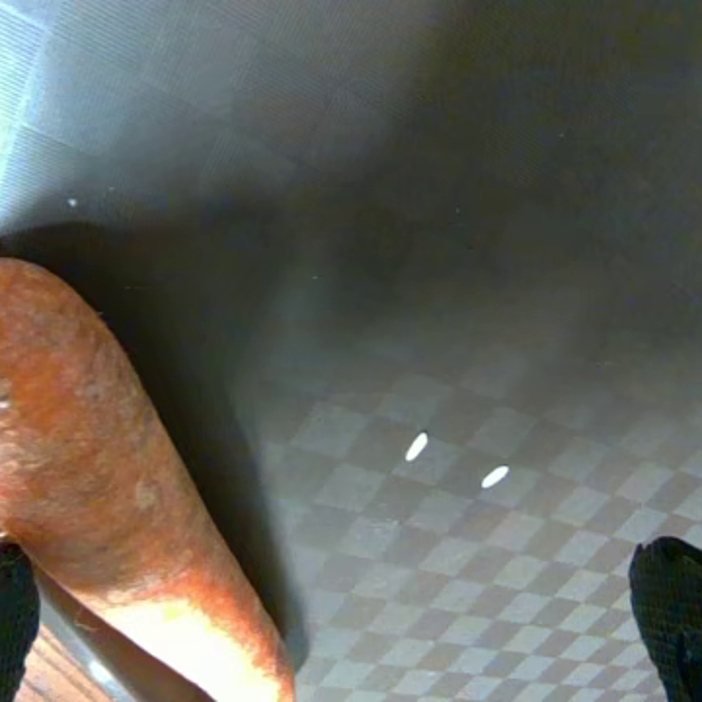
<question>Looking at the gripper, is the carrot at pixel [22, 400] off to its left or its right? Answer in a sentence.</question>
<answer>Relative to my fingers, the carrot is on my left.</answer>
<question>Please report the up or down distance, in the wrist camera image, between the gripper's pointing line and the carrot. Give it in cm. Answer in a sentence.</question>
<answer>The up/down move of the end effector in its own frame that lines it up with the carrot is 3.3 cm up.</answer>
